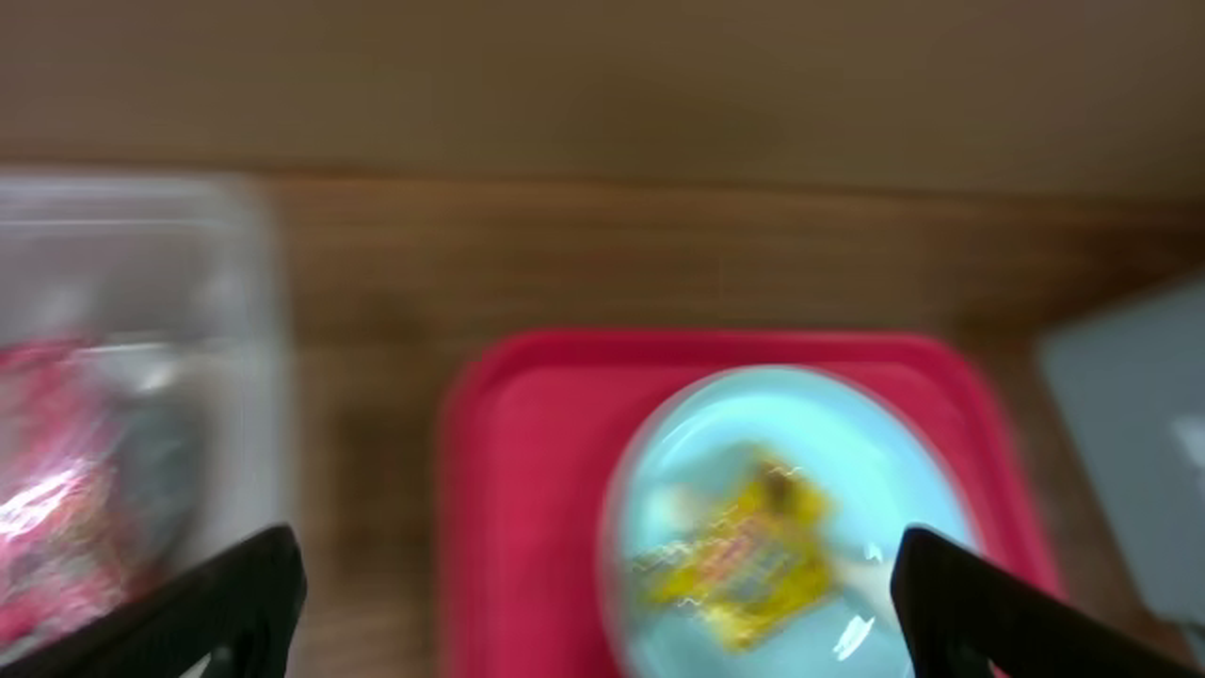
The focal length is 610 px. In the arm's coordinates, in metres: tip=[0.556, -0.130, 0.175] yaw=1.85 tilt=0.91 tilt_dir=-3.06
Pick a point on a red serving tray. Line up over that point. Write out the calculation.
Red serving tray: at (558, 394)
Going straight down, the gripper lands at: (495, 596)
Gap right in the image ≈ 0.023 m
Gap up in the image ≈ 0.091 m
Image right, in the arm's axes = (cos(yaw), sin(yaw)) = (cos(1.85), sin(1.85)) = (-0.276, 0.961)
Image up, in the arm's axes = (-sin(yaw), cos(yaw)) = (-0.961, -0.276)
Move = gap right × image right + gap up × image up = 0.023 × (-0.276, 0.961) + 0.091 × (-0.961, -0.276) = (-0.094, -0.003) m
Target = tip + move = (0.556, -0.130) + (-0.094, -0.003) = (0.462, -0.133) m
Distance to move = √((-0.094)² + (-0.003)²) = 0.094 m
Lined up before the move (within 0.02 m)? 0.094 ≥ 0.02, so no
